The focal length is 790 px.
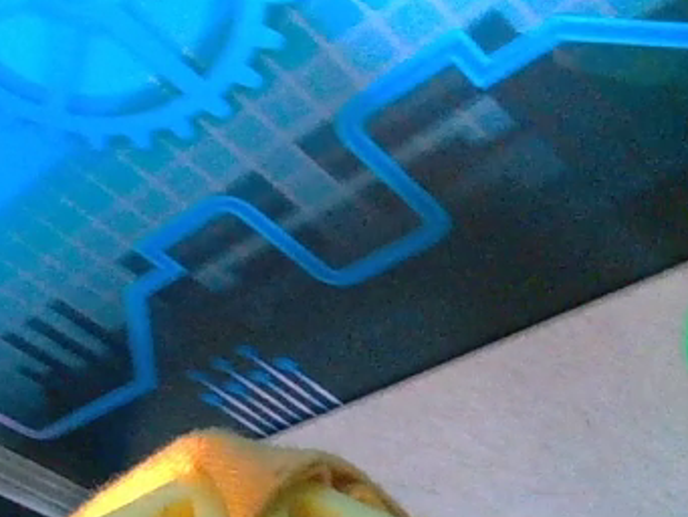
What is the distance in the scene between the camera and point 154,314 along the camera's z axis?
2.453ft

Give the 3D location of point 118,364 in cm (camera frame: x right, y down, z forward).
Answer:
(-23.8, 11.2, 81.3)

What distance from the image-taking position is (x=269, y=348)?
780 millimetres

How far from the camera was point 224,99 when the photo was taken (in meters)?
0.565

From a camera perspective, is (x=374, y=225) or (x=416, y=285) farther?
(x=416, y=285)

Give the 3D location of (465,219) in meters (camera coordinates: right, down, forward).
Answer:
(0.094, -0.032, 0.647)

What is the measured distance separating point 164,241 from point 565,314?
355mm

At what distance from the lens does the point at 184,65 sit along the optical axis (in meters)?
0.544

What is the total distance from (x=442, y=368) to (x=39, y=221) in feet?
1.313

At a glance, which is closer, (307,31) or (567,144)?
(307,31)

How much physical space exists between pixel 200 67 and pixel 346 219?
0.586ft

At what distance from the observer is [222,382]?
2.718 feet

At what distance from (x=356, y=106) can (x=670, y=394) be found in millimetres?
315

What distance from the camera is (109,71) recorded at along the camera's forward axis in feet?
1.793

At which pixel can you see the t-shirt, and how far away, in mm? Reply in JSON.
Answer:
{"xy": [231, 465], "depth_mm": 90}

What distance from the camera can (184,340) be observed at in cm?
77.8

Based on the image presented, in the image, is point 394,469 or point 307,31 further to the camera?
point 394,469

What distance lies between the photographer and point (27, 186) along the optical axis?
24.76 inches
